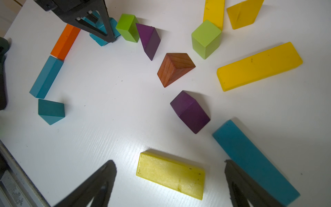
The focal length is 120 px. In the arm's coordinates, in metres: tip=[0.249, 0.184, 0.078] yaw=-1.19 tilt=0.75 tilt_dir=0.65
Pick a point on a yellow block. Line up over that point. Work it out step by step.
Yellow block: pixel (171, 175)
Spot straight below the gripper: (181, 153)
Gap right in the image ≈ -0.012 m
Gap up in the image ≈ -0.023 m
Image right, in the arm's axes = (cos(yaw), sin(yaw)) = (cos(-1.19), sin(-1.19)) = (0.372, -0.928)
Image up, in the arm's axes = (-sin(yaw), cos(yaw)) = (0.928, 0.372)
Move = gap right × image right + gap up × image up = -0.012 × (0.372, -0.928) + (-0.023) × (0.928, 0.372) = (-0.026, 0.003) m
Target = tip + move = (0.249, 0.184) + (-0.026, 0.003) = (0.223, 0.187) m
Distance to move = √((-0.026)² + 0.003²) = 0.026 m
Lined up already (within 0.02 m)? 0.026 ≥ 0.02, so no
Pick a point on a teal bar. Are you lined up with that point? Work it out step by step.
Teal bar: pixel (253, 160)
Spot straight below the gripper: (181, 153)
Gap right in the image ≈ 0.084 m
Gap up in the image ≈ -0.002 m
Image right, in the arm's axes = (cos(yaw), sin(yaw)) = (cos(-1.19), sin(-1.19)) = (0.372, -0.928)
Image up, in the arm's axes = (-sin(yaw), cos(yaw)) = (0.928, 0.372)
Move = gap right × image right + gap up × image up = 0.084 × (0.372, -0.928) + (-0.002) × (0.928, 0.372) = (0.029, -0.079) m
Target = tip + move = (0.249, 0.184) + (0.029, -0.079) = (0.278, 0.105) m
Distance to move = √(0.029² + (-0.079)²) = 0.084 m
Lined up (within 0.02 m)? 0.084 ≥ 0.02, so no
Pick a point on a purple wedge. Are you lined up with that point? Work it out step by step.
Purple wedge: pixel (190, 111)
Spot straight below the gripper: (181, 153)
Gap right in the image ≈ 0.016 m
Gap up in the image ≈ 0.051 m
Image right, in the arm's axes = (cos(yaw), sin(yaw)) = (cos(-1.19), sin(-1.19)) = (0.372, -0.928)
Image up, in the arm's axes = (-sin(yaw), cos(yaw)) = (0.928, 0.372)
Move = gap right × image right + gap up × image up = 0.016 × (0.372, -0.928) + 0.051 × (0.928, 0.372) = (0.053, 0.004) m
Target = tip + move = (0.249, 0.184) + (0.053, 0.004) = (0.302, 0.188) m
Distance to move = √(0.053² + 0.004²) = 0.053 m
Lined up (within 0.02 m)? 0.053 ≥ 0.02, so no
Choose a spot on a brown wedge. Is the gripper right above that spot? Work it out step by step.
Brown wedge: pixel (174, 69)
Spot straight below the gripper: (181, 153)
Gap right in the image ≈ -0.003 m
Gap up in the image ≈ 0.107 m
Image right, in the arm's axes = (cos(yaw), sin(yaw)) = (cos(-1.19), sin(-1.19)) = (0.372, -0.928)
Image up, in the arm's axes = (-sin(yaw), cos(yaw)) = (0.928, 0.372)
Move = gap right × image right + gap up × image up = -0.003 × (0.372, -0.928) + 0.107 × (0.928, 0.372) = (0.098, 0.043) m
Target = tip + move = (0.249, 0.184) + (0.098, 0.043) = (0.347, 0.227) m
Distance to move = √(0.098² + 0.043²) = 0.107 m
Lined up (within 0.02 m)? 0.107 ≥ 0.02, so no
